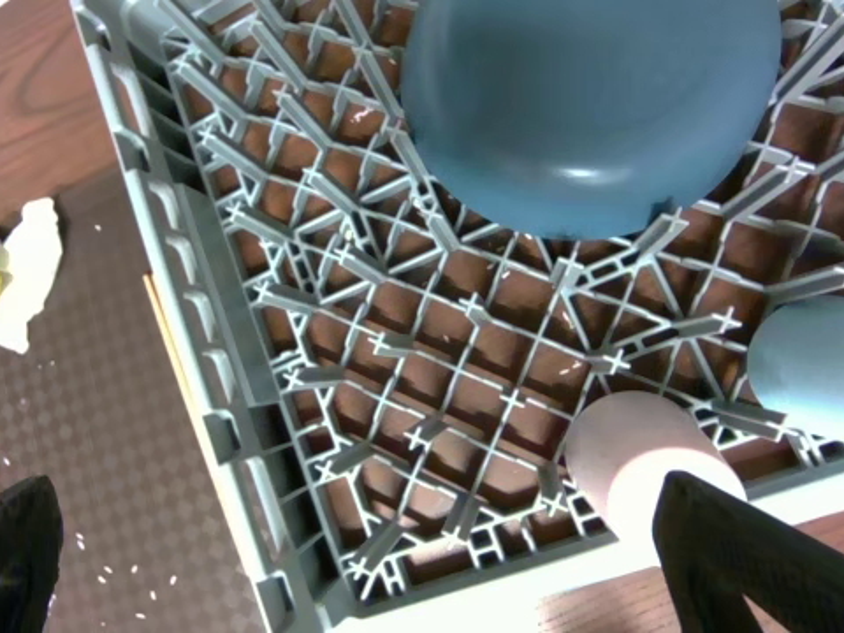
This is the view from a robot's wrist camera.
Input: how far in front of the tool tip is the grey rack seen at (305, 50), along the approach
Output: About 40 cm.
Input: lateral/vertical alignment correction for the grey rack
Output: Slide 5 cm to the left and 7 cm up.
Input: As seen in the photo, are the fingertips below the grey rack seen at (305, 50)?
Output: Yes.
